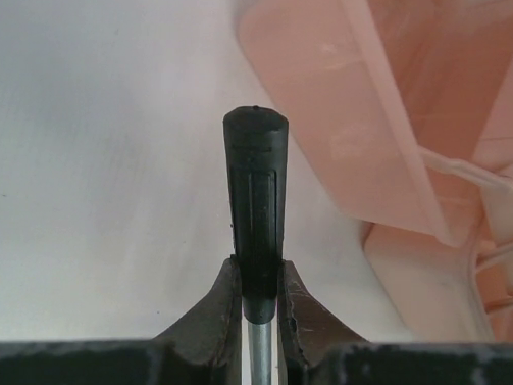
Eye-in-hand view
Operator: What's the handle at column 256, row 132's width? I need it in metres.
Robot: approximately 0.017 m
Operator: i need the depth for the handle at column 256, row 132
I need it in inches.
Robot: approximately 4.3 in
